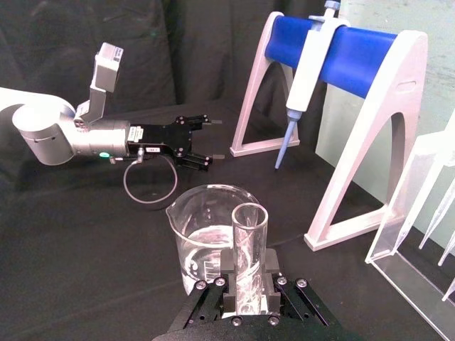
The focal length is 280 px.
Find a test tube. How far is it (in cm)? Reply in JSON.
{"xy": [250, 250], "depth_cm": 13.7}
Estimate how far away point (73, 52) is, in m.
0.713
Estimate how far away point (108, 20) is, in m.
0.694
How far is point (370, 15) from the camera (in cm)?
73.5
